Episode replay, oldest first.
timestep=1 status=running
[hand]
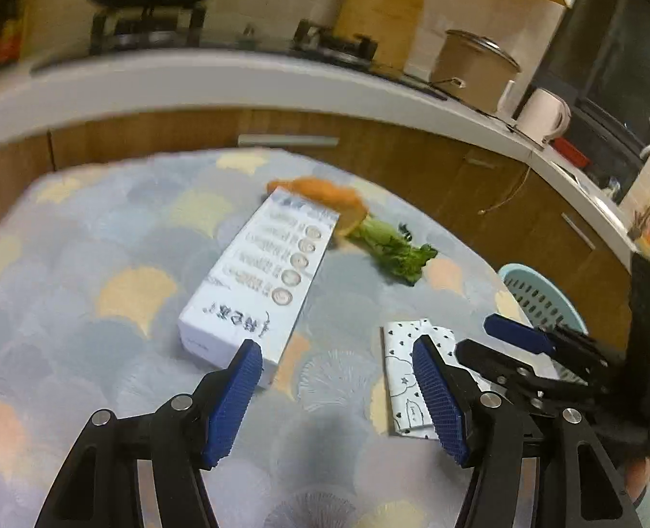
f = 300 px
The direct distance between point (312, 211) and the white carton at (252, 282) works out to 82 mm.
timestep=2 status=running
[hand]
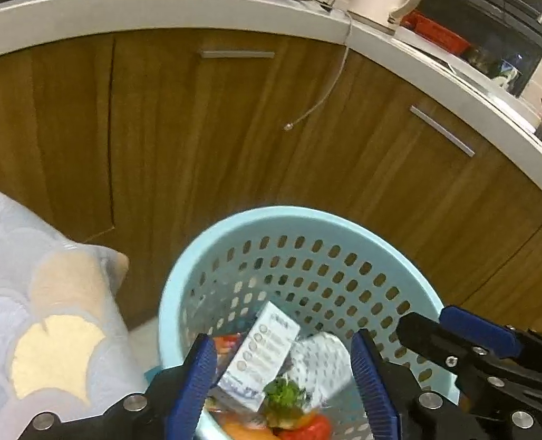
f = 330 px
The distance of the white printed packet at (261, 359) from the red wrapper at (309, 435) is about 113 mm.
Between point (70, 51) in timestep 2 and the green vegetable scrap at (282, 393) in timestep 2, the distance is 449 mm.
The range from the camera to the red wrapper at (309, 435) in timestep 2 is 318 mm.
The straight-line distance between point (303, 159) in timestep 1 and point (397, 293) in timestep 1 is 196 mm.
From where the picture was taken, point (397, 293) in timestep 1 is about 239 mm away.
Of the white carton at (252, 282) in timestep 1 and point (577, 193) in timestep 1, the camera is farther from point (577, 193) in timestep 1.
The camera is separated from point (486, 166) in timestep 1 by 637 mm.
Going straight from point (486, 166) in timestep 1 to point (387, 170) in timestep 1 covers 336 mm.
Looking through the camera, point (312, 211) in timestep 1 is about 213 mm away.
